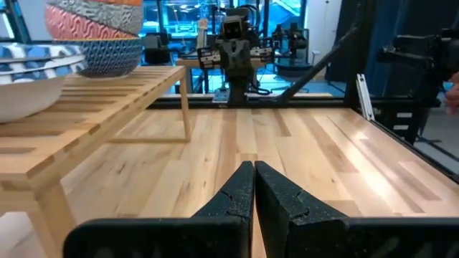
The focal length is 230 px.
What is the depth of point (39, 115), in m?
0.199
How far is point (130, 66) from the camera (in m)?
0.348
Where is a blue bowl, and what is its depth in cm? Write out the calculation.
Pixel: (113, 54)
Opposite edges: (98, 40), (100, 78)
Span in the image = √((100 − 98)² + (78 − 40)²) = 38 px
True span ≈ 5.4 cm
Distance from the camera = focal length × true span ÷ span in the image = 230 × 5.4 ÷ 38 = 32.7 cm
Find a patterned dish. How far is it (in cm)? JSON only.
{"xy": [120, 16], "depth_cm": 30.2}
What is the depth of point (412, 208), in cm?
32.6
